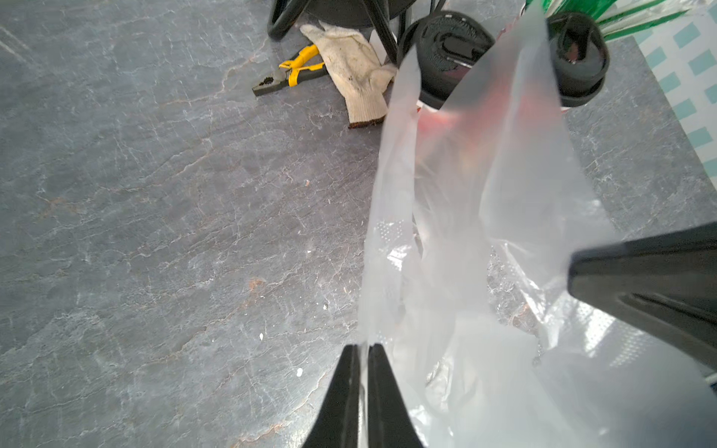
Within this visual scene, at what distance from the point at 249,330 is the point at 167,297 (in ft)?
0.34

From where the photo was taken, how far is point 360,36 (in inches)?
15.17

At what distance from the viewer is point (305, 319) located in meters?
0.31

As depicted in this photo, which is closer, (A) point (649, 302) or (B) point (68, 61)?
(A) point (649, 302)

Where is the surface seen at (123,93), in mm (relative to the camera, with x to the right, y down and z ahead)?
(-329, -161, 345)

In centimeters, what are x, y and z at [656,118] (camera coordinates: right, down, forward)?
(56.3, -17.8, 47.3)

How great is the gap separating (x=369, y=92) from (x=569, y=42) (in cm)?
23.7

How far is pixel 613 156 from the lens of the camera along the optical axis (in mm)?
435

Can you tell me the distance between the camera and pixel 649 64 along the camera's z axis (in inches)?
20.01

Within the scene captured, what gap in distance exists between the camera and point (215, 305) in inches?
11.72

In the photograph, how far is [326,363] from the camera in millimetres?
298

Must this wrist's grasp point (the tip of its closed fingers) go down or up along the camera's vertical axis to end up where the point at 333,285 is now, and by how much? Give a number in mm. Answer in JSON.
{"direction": "down", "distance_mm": 31}

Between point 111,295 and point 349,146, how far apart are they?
336 mm

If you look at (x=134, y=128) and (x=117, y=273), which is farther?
(x=134, y=128)

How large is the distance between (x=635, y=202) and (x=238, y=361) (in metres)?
0.64

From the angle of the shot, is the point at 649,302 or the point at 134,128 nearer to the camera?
the point at 649,302

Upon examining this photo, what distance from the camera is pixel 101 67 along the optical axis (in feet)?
1.15

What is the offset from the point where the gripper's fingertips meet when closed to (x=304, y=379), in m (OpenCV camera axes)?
(-0.065, 0.126, 0.195)

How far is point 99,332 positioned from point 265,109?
321mm

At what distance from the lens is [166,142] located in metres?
0.34

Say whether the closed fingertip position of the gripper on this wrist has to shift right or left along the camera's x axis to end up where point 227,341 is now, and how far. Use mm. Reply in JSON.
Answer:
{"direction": "left", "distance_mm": 155}

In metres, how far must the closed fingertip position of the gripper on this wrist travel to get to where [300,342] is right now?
0.23

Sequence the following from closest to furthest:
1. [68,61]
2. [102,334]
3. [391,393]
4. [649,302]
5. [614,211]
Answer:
1. [391,393]
2. [649,302]
3. [102,334]
4. [68,61]
5. [614,211]

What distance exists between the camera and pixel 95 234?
299 mm

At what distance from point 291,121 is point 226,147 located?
0.10 m

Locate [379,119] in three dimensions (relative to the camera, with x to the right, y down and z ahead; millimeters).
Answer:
(29, -141, 382)

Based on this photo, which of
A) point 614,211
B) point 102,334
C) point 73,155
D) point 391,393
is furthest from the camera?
point 614,211
